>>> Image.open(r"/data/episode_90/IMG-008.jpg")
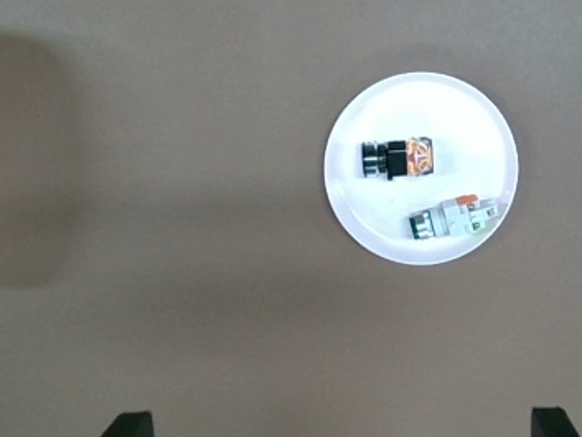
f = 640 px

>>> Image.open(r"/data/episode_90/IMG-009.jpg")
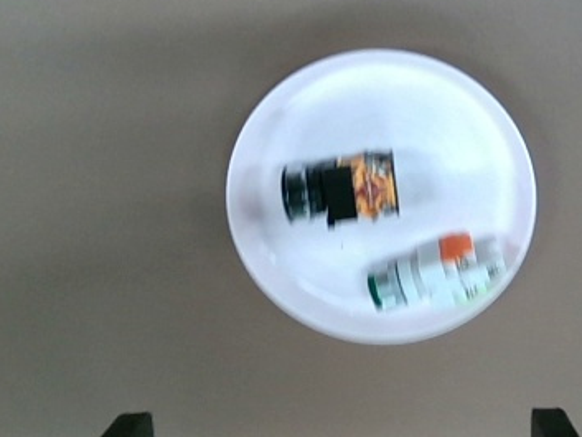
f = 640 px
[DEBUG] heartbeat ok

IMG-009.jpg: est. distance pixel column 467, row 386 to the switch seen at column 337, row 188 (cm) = 18
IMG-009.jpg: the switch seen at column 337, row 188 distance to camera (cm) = 37
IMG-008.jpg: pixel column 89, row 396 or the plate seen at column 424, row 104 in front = plate seen at column 424, row 104
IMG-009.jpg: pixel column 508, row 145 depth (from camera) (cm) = 36
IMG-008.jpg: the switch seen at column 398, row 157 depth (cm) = 61
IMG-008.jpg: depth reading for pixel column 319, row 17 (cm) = 60
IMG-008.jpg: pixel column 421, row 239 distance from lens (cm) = 60
